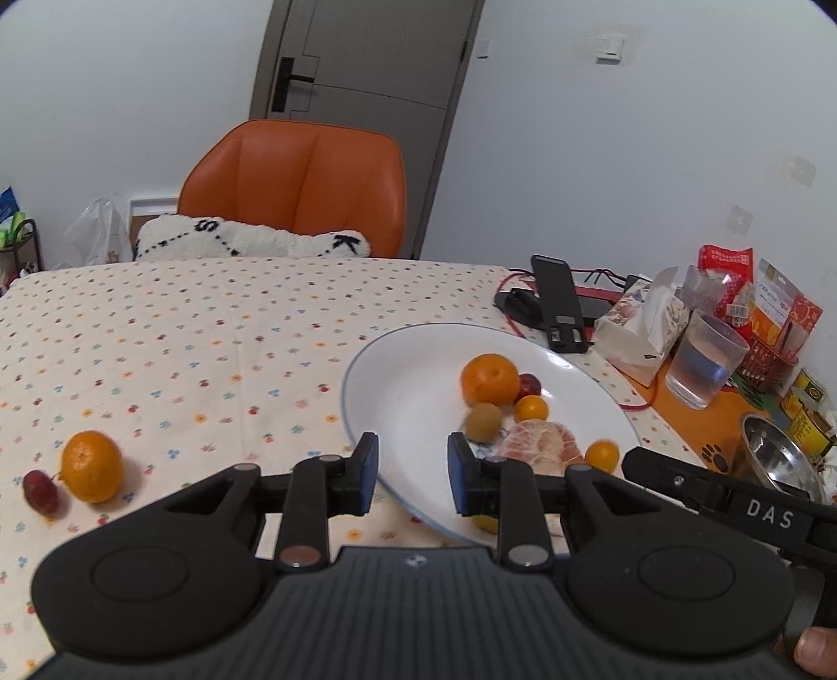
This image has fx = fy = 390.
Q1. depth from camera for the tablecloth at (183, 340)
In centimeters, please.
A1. 28.0 centimeters

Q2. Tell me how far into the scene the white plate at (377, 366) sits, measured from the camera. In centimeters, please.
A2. 26.0 centimeters

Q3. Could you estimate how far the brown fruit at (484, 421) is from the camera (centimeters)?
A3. 24.7 centimeters

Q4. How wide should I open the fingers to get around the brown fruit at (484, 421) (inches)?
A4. 1.0 inches

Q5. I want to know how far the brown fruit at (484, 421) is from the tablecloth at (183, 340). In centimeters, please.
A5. 24.4 centimeters

